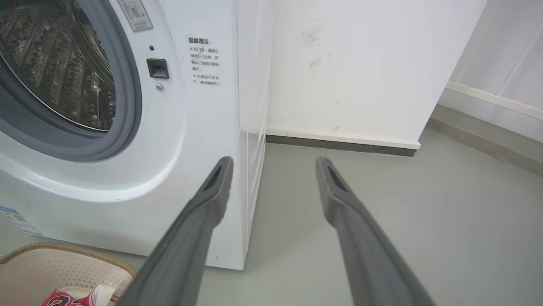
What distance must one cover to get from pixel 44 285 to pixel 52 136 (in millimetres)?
335

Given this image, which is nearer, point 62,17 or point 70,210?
point 70,210

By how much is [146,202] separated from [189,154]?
0.520 feet

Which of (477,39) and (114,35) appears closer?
(114,35)

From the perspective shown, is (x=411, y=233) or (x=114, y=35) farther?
(x=411, y=233)

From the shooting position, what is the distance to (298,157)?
3.033 ft

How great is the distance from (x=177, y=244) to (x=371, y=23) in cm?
86.0

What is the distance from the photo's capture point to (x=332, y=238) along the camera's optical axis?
60.7cm

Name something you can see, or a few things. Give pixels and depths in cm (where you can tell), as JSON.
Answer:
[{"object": "dark skirting", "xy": [339, 144], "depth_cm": 95.9}, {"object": "jersey", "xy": [76, 298]}]

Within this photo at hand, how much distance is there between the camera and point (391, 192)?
76.8 cm

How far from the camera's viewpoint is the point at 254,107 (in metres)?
0.399

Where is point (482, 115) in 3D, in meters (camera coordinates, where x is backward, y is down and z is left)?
(-1.181, -0.201, -1.254)

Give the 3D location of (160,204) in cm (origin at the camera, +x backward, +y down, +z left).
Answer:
(-37.1, 9.7, 19.5)

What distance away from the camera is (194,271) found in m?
0.065

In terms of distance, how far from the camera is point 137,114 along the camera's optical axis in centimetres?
29.1

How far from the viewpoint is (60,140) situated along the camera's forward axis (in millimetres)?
362

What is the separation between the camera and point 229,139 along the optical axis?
0.904ft

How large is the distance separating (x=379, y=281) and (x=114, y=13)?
31.7cm
